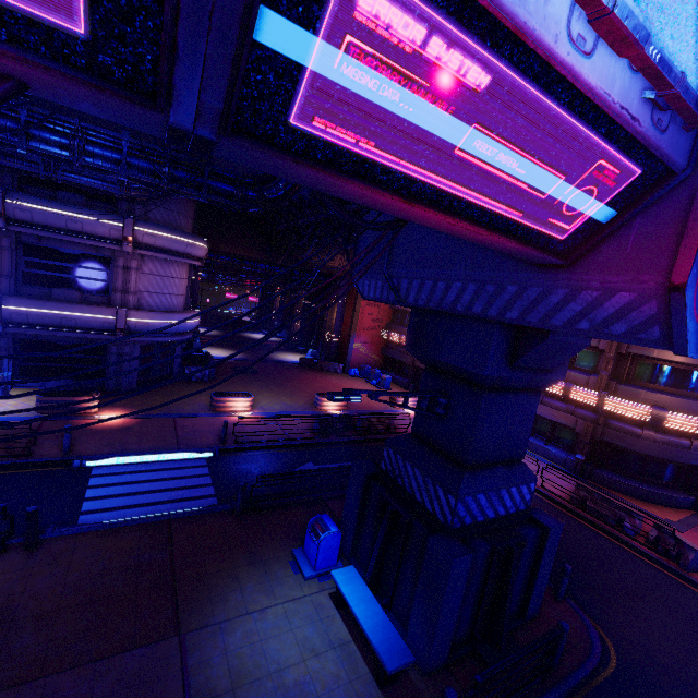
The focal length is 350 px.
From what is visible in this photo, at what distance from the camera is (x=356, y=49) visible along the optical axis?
235cm

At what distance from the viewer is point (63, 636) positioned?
6.78m

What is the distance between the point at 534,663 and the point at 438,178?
10427 mm

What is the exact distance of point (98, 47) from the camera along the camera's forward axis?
2.06 m

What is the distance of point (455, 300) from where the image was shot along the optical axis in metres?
7.40

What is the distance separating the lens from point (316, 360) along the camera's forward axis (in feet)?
121

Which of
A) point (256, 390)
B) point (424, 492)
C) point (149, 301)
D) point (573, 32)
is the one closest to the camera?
point (573, 32)

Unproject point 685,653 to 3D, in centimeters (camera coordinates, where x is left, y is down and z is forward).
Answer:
(-876, 794, 909)

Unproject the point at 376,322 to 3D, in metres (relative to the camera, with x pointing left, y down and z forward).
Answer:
(-2.75, -2.64, 34.53)

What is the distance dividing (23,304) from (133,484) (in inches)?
439

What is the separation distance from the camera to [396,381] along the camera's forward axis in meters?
33.2

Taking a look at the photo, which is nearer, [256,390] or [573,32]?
[573,32]

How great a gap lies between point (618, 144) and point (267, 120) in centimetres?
343

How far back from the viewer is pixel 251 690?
6.42 metres

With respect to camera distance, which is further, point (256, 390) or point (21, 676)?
point (256, 390)

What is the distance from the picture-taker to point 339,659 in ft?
23.8

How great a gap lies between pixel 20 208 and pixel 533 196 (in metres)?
20.9

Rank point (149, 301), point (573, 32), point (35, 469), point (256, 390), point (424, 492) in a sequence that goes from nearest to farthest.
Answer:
point (573, 32)
point (424, 492)
point (35, 469)
point (149, 301)
point (256, 390)

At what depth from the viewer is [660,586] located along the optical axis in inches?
454

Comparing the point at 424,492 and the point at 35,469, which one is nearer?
the point at 424,492

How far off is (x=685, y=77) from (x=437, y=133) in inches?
80.6

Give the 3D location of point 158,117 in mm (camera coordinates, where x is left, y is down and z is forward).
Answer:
(1296, -1578, 2377)

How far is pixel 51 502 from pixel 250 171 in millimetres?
15888
